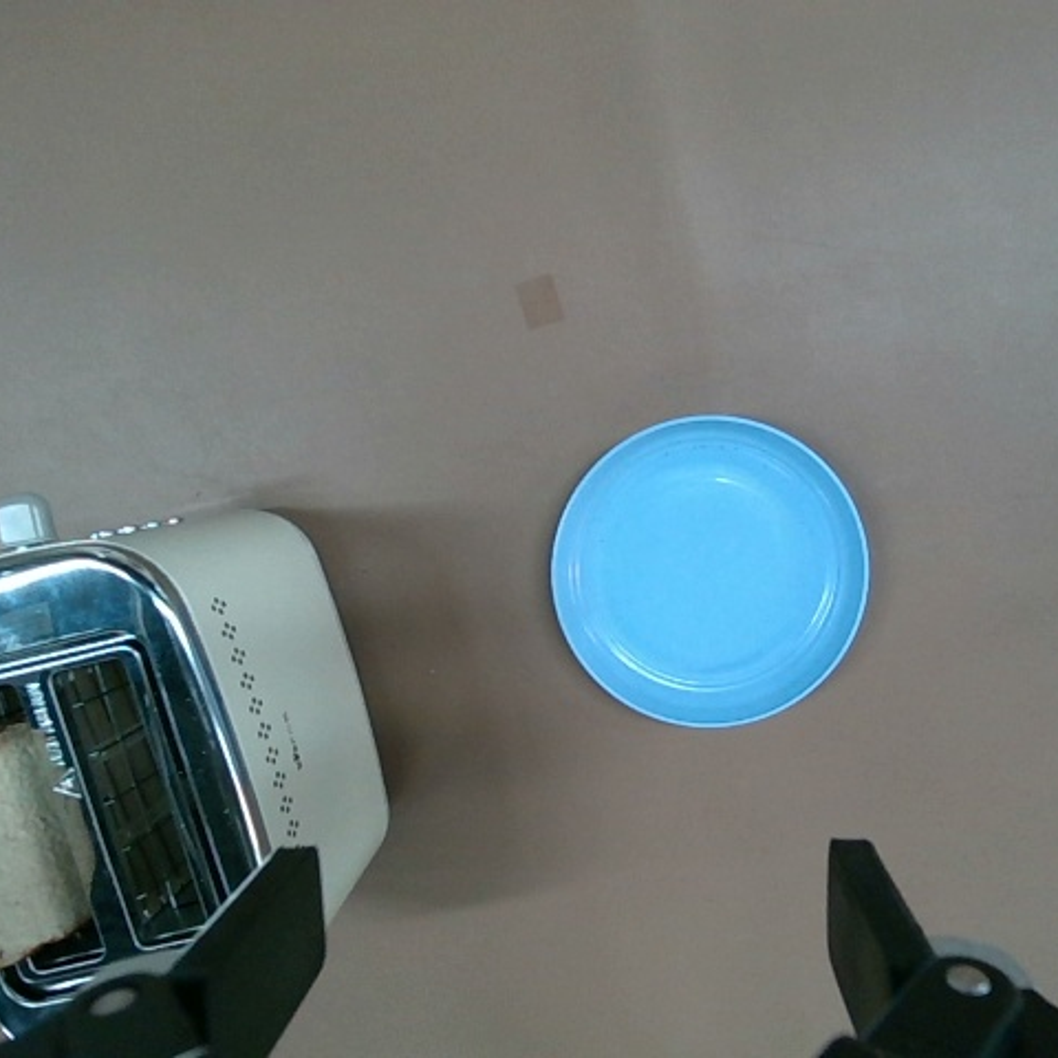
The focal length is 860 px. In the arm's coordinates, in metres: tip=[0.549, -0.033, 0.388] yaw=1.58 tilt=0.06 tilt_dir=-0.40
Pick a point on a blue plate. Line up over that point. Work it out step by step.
Blue plate: at (708, 563)
Spot straight below the gripper: (633, 550)
Gap right in the picture ≈ 0.048 m
Gap up in the picture ≈ -0.009 m
Picture right, in the arm's axes = (cos(yaw), sin(yaw)) = (cos(1.58), sin(1.58)) = (-0.009, 1.000)
Picture up, in the arm's axes = (-sin(yaw), cos(yaw)) = (-1.000, -0.009)
Move = gap right × picture right + gap up × picture up = 0.048 × (-0.009, 1.000) + (-0.009) × (-1.000, -0.009) = (0.009, 0.048) m
Goal = tip + move = (0.549, -0.033) + (0.009, 0.048) = (0.558, 0.015) m
Distance to move = √(0.009² + 0.048²) = 0.049 m
Lined up before moving (within 0.02 m)? 0.049 ≥ 0.02, so no
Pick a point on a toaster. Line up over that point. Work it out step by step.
Toaster: at (175, 651)
Spot straight below the gripper: (633, 550)
Gap right in the picture ≈ -0.201 m
Gap up in the picture ≈ -0.017 m
Picture right, in the arm's axes = (cos(yaw), sin(yaw)) = (cos(1.58), sin(1.58)) = (-0.009, 1.000)
Picture up, in the arm's axes = (-sin(yaw), cos(yaw)) = (-1.000, -0.009)
Move = gap right × picture right + gap up × picture up = -0.201 × (-0.009, 1.000) + (-0.017) × (-1.000, -0.009) = (0.019, -0.201) m
Goal = tip + move = (0.549, -0.033) + (0.019, -0.201) = (0.568, -0.234) m
Distance to move = √(0.019² + (-0.201)²) = 0.202 m
Lined up before moving (within 0.02 m)? 0.202 ≥ 0.02, so no
